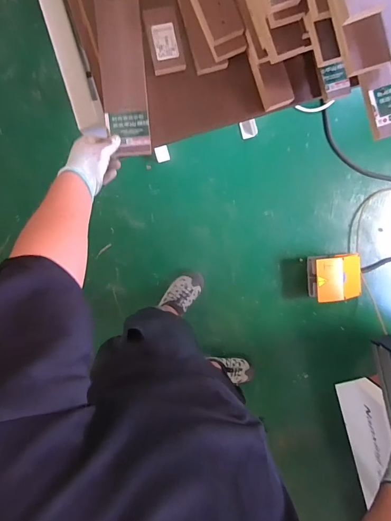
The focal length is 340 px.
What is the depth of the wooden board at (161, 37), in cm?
61.9
